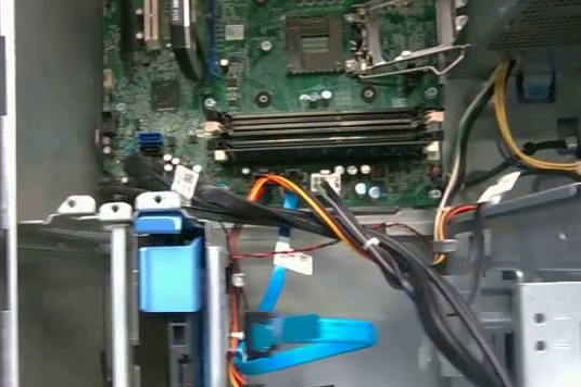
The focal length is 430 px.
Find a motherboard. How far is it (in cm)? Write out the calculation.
Pixel: (231, 87)
Opposite edges: (103, 99), (440, 99)
Apparent span = 440 - 103 = 337 px
Physical span: about 24.2 cm
Depth = focal length * physical span / apparent span = 430 * 24.2 / 337 = 30.9 cm
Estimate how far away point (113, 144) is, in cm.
31.7
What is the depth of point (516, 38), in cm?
25.8
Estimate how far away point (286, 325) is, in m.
0.217
